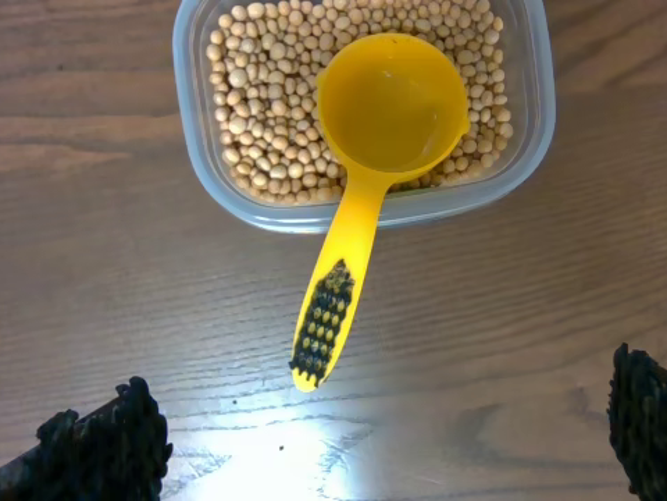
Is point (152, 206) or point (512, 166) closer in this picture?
point (512, 166)

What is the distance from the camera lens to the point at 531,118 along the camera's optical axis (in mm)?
195

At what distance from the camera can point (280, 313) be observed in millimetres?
268

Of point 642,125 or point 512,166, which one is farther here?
point 642,125

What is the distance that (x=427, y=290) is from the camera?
0.268 meters

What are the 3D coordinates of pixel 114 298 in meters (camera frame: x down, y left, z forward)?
(0.027, 0.124, 0.267)

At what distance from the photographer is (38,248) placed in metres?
0.265

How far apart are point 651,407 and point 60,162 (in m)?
0.290

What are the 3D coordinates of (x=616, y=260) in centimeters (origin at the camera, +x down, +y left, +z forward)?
(0.7, -17.7, 26.8)

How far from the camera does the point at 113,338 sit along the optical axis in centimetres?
26.8

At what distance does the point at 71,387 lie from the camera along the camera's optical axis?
270mm

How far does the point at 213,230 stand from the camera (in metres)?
0.266

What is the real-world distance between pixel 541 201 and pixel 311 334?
0.171 metres

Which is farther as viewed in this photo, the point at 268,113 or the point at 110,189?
the point at 110,189

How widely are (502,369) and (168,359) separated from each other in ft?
0.655

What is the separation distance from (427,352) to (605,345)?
4.50 inches

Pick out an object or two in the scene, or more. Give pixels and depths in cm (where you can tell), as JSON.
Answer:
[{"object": "clear tub", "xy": [530, 127]}, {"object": "yellow scoop", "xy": [391, 95], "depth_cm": 21.0}]

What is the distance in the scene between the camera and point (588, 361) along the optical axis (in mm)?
271
